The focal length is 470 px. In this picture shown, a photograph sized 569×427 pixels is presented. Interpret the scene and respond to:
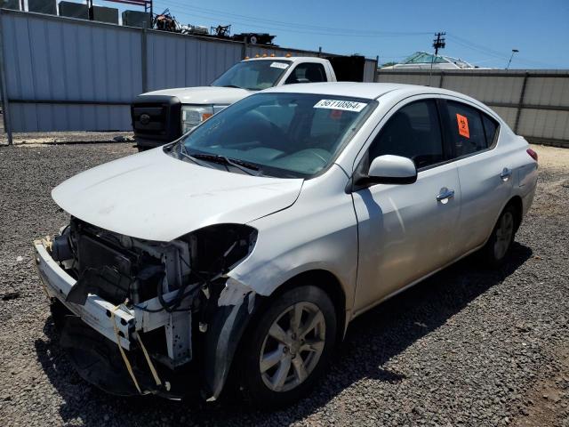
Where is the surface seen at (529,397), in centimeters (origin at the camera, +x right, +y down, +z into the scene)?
(153, 115, 292)

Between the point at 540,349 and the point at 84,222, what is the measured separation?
329 centimetres

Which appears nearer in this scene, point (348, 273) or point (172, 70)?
point (348, 273)

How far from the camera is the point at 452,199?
11.7 feet

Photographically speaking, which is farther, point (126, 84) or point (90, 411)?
point (126, 84)

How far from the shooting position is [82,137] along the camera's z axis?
40.5 ft

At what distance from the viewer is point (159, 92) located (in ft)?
26.6

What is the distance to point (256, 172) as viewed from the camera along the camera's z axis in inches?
115

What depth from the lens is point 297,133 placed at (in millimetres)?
3305

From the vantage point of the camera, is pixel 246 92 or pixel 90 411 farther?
pixel 246 92

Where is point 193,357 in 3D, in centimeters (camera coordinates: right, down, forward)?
(-46, 73, 237)

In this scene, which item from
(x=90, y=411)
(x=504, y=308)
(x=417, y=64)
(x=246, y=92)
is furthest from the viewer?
(x=417, y=64)

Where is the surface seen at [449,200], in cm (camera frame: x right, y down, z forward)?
(125, -10, 354)

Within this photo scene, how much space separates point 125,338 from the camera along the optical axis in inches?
86.0

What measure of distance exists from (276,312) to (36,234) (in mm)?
3729

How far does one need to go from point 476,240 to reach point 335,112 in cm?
192

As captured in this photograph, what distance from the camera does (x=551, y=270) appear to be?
16.2 feet

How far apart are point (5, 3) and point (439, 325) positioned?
1931 cm

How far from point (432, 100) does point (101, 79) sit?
1090 cm

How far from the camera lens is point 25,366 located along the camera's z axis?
2930mm

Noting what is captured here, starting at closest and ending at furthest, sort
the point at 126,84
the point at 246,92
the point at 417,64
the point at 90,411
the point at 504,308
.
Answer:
the point at 90,411, the point at 504,308, the point at 246,92, the point at 126,84, the point at 417,64

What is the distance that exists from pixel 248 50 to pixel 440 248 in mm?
12712

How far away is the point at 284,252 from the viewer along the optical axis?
240 centimetres
